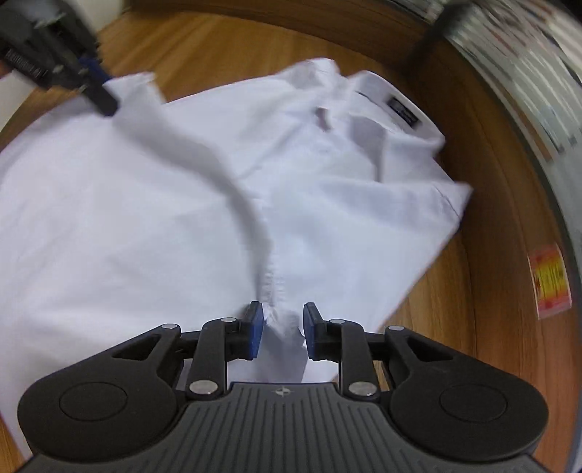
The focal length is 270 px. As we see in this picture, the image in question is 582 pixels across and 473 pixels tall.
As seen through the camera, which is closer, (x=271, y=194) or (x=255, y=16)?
(x=271, y=194)

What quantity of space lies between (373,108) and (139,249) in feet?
1.022

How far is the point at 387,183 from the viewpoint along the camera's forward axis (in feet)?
0.754

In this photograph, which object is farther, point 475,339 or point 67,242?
point 475,339

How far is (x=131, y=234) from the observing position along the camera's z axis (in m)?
0.142

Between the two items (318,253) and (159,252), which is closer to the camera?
(159,252)

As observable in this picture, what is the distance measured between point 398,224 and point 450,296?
10.6 cm

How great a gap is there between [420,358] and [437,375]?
0.021 metres

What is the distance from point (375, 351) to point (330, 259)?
10.9cm

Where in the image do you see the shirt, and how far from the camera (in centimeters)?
(146, 204), 15.3 centimeters

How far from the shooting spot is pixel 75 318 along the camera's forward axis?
114 mm

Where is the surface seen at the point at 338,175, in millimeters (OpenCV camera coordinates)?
(49, -60, 222)

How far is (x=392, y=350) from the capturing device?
78 mm

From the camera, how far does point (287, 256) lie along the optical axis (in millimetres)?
163

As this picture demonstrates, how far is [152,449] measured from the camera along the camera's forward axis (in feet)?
0.112

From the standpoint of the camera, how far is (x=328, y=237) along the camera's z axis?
0.642 feet

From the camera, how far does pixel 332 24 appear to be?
0.363 m

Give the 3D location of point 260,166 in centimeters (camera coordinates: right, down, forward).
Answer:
(-1.6, -6.1, 20.2)
